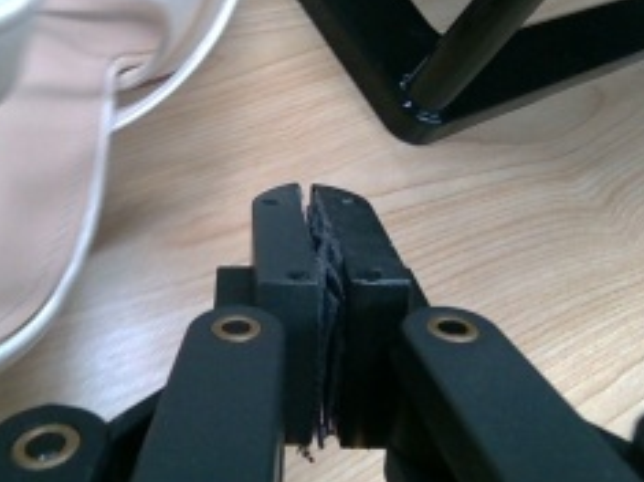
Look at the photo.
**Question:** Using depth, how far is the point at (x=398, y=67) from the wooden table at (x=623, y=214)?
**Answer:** About 0.108 m, straight-line.

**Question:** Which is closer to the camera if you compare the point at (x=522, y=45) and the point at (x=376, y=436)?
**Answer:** Pretty sure it's the point at (x=376, y=436).

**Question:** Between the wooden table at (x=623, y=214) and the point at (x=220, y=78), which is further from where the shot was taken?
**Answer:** Farther: the wooden table at (x=623, y=214)

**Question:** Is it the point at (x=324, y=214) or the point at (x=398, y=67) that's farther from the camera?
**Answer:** The point at (x=398, y=67) is farther.

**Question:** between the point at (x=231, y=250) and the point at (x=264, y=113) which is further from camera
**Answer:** The point at (x=264, y=113) sits farther back.

